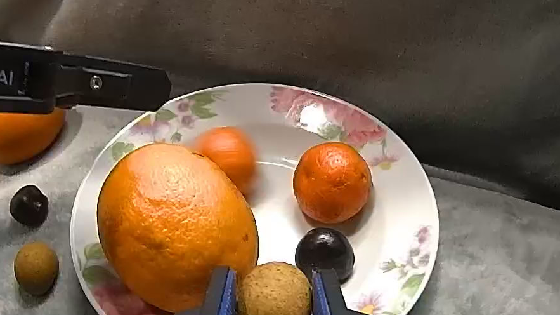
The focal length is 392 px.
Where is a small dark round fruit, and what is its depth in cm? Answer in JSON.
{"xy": [324, 252], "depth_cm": 17.0}
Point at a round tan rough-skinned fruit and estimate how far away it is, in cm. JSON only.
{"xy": [273, 302], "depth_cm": 11.8}
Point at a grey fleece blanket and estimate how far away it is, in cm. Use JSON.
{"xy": [489, 289], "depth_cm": 17.7}
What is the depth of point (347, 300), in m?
0.160
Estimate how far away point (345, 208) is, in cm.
18.4
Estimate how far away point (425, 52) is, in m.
0.195
